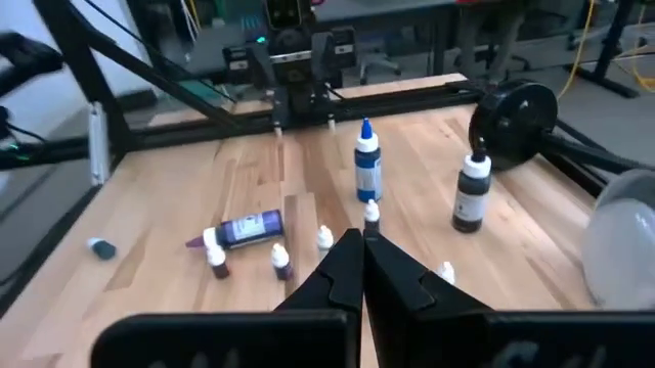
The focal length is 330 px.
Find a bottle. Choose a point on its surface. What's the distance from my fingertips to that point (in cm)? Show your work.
Where the fingertips would meet: pixel (367, 242), depth ≈ 10.9 cm
Bottle: pixel (474, 182), depth ≈ 36.2 cm
Ahead = object depth − fingertip depth = 36.2 − 10.9 = 25.3 cm
Right of the fingertips ≈ 14.1 cm
Down from the fingertips ≈ -2.3 cm
Distance = √(ahead² + right² + down²) = √(25.3² + 14.1² + (-2.3)²) = 29.1 cm
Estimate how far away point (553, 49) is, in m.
3.455
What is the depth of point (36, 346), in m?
0.337
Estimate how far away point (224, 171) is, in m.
0.576
